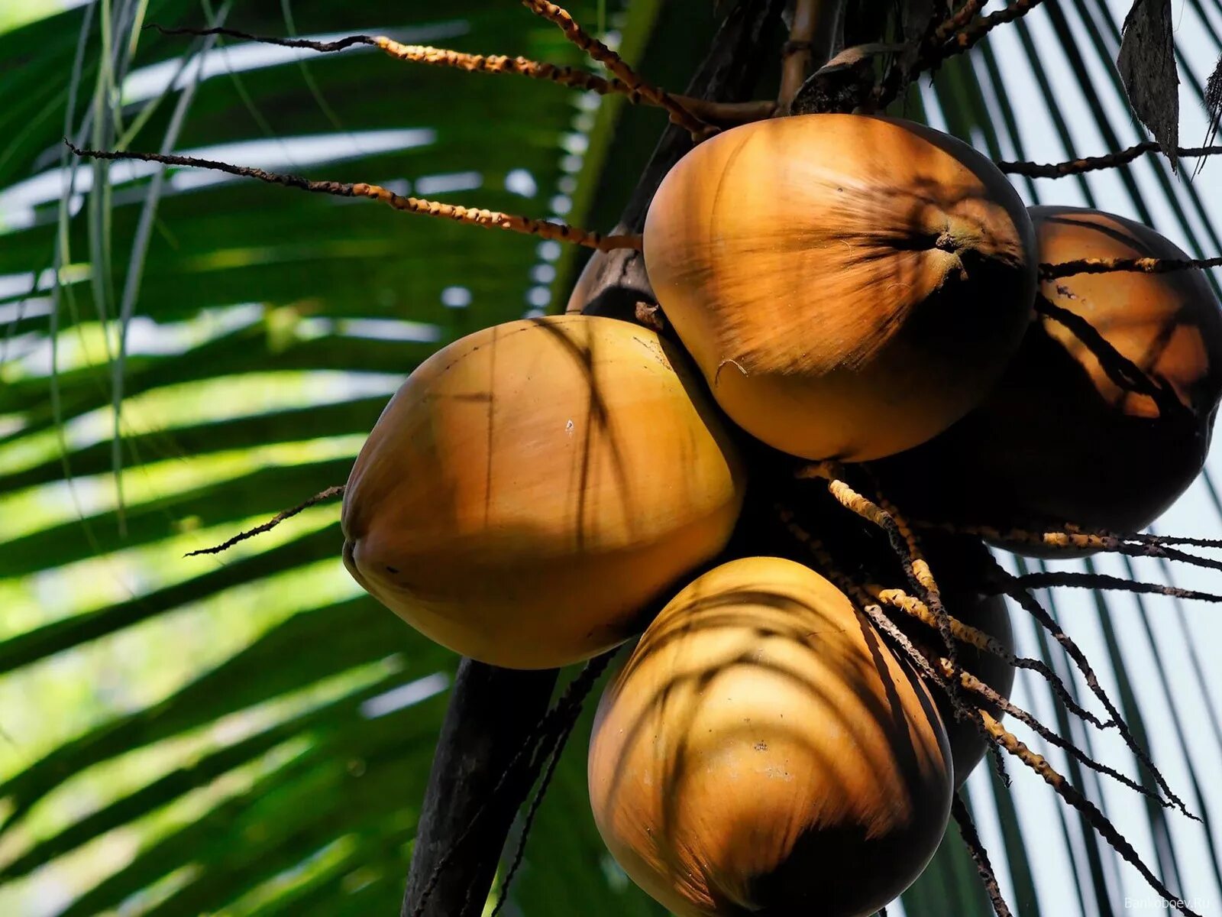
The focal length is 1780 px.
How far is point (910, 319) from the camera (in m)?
0.884
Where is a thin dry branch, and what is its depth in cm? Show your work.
Position in the image: (498, 67)
Opposite edges: (156, 28), (771, 111)
Apparent size = √((771 - 156)² + (111 - 28)²) = 621 px
Actual size ≈ 32.5 cm
Distance = focal length · actual size / apparent size = 1780 · 32.5 / 621 = 93.2 cm
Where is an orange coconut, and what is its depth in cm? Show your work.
Position in the image: (541, 488)
Opposite edges: (353, 572), (712, 411)
Apparent size = √((712 - 353)² + (572 - 411)²) = 393 px
Actual size ≈ 21.0 cm
Distance = focal length · actual size / apparent size = 1780 · 21.0 / 393 = 95.1 cm
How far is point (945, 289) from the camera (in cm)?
88.3
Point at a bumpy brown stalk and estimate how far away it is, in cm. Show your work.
Position in the image: (391, 199)
Opposite edges: (69, 144), (635, 247)
Apparent size = √((635 - 69)² + (247 - 144)²) = 575 px
Actual size ≈ 30.6 cm
Distance = focal length · actual size / apparent size = 1780 · 30.6 / 575 = 94.7 cm
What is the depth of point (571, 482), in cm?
93.0
